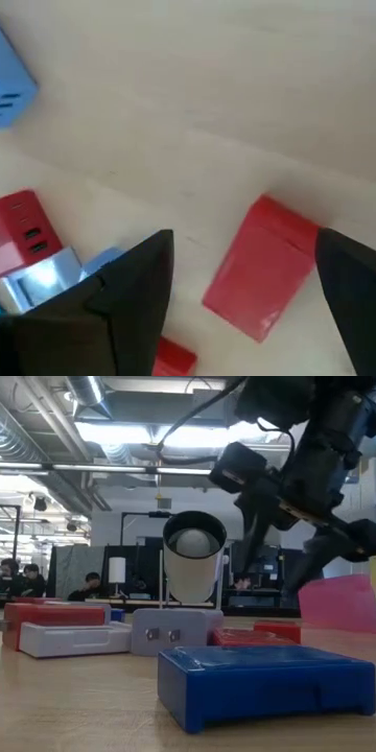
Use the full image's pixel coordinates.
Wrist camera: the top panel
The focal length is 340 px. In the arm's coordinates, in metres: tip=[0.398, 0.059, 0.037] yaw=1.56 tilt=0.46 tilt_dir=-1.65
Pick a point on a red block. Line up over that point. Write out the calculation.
Red block: pixel (261, 267)
Going straight down, the gripper lands at: (284, 202)
Gap right in the image: about -0.006 m
Gap up in the image: about -0.028 m
Image right, in the arm's axes = (cos(yaw), sin(yaw)) = (cos(1.56), sin(1.56)) = (0.011, 1.000)
Image up, in the arm's axes = (-sin(yaw), cos(yaw)) = (-1.000, 0.011)
Move = gap right * image right + gap up * image up = -0.006 * (0.011, 1.000) + (-0.028) * (-1.000, 0.011) = (0.028, -0.006) m
Target = tip + move = (0.398, 0.059) + (0.028, -0.006) = (0.426, 0.053) m
Distance to move = sqrt(0.028^2 + (-0.006)^2) = 0.029 m
Lined up before moving (within 0.02 m)? 0.029 >= 0.02, so no
